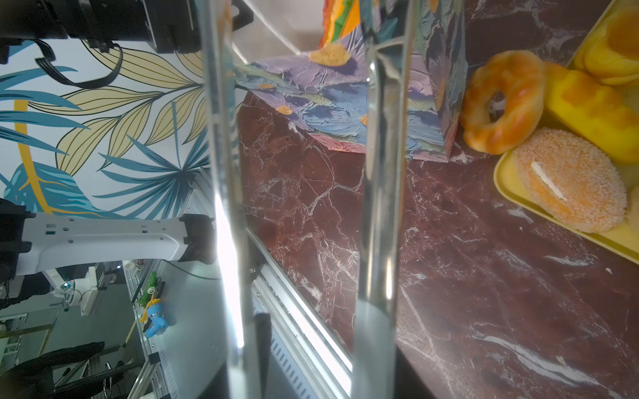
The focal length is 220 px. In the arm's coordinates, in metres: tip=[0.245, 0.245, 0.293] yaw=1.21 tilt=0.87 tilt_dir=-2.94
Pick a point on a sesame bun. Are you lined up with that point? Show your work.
Sesame bun: at (569, 175)
Going straight down, the gripper lands at: (420, 276)
Offset right in the image ≈ 0.153 m
Offset up in the image ≈ 0.098 m
Image right, in the arm's axes = (cos(yaw), sin(yaw)) = (cos(1.21), sin(1.21)) = (0.353, 0.936)
Image up, in the arm's axes = (-sin(yaw), cos(yaw)) = (-0.936, 0.353)
Move = offset right · image right + offset up · image up = 0.153 · (0.353, 0.936) + 0.098 · (-0.936, 0.353) = (-0.038, 0.178) m
Target = tip + move = (0.245, 0.245) + (-0.038, 0.178) = (0.207, 0.423) m
Distance to move = √((-0.038)² + 0.178²) = 0.182 m
Lined up (within 0.02 m)? 0.182 ≥ 0.02, so no
